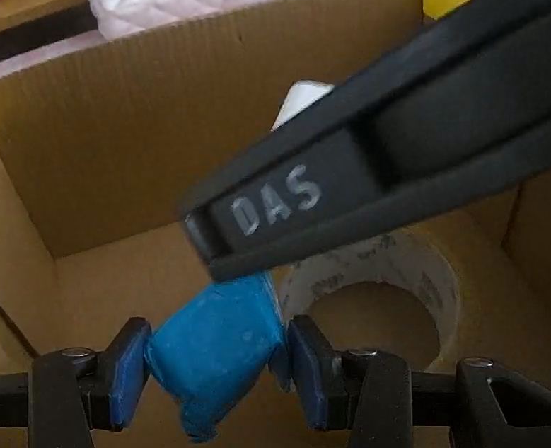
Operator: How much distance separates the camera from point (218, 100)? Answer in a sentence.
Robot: Point (218, 100) has a depth from the camera of 25.2 centimetres.
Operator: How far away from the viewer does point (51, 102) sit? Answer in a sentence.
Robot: The estimated depth of point (51, 102) from the camera is 21.9 centimetres.
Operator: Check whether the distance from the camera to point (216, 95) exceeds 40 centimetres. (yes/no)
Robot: No
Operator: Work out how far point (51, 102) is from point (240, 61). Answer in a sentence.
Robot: The direct distance between point (51, 102) and point (240, 61) works out to 9.0 centimetres.
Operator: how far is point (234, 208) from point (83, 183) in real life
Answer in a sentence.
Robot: Point (83, 183) and point (234, 208) are 18.9 centimetres apart.
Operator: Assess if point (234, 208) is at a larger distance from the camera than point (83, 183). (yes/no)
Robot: No
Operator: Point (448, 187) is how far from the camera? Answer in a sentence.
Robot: In camera coordinates, point (448, 187) has a depth of 6.3 centimetres.
